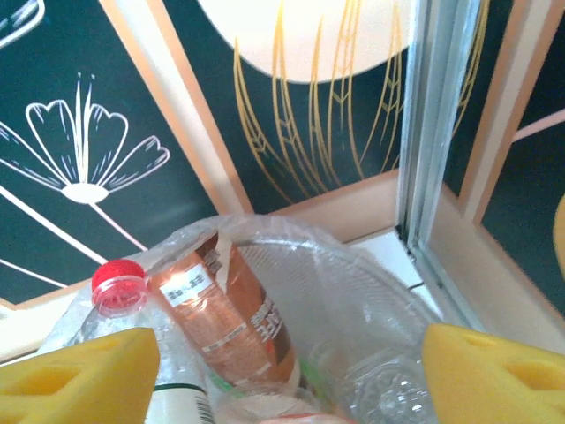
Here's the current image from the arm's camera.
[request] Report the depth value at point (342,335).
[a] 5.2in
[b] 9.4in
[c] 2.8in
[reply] b
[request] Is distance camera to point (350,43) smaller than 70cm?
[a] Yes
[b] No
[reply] a
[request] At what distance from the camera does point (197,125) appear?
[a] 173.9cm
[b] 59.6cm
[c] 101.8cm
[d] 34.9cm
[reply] d
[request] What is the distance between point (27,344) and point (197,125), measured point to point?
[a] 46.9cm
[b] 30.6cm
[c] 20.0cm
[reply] a
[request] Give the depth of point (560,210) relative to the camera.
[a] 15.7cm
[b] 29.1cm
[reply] b
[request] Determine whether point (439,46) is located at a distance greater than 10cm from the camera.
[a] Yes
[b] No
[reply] a
